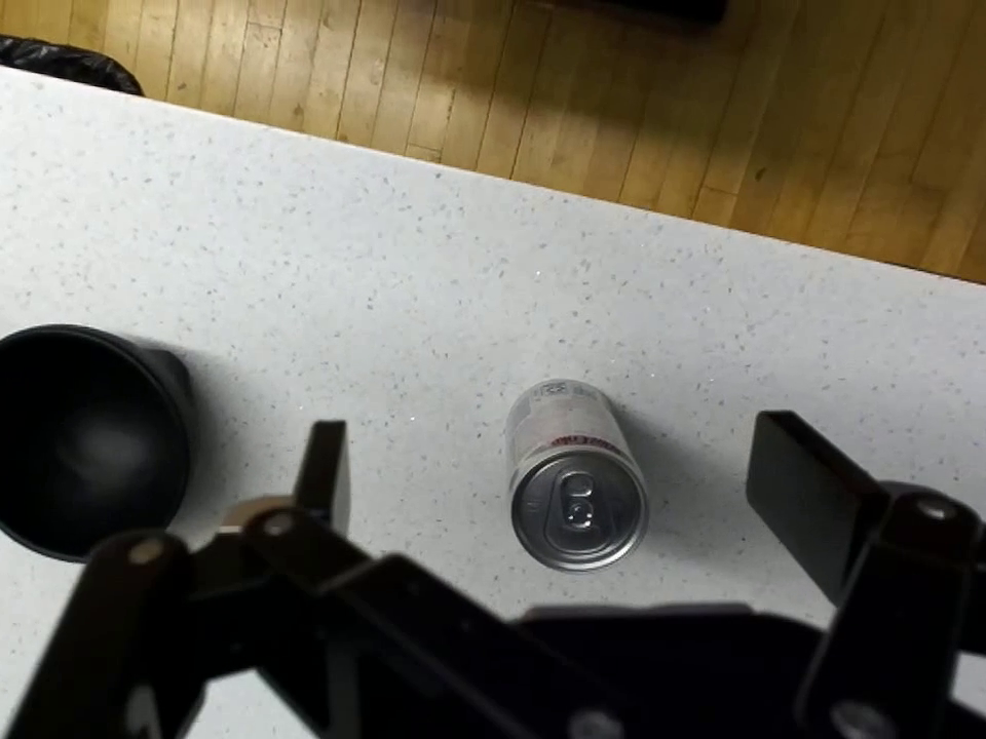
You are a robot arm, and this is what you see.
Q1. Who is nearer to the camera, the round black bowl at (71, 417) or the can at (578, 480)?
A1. the can

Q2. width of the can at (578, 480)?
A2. approx. 50 mm

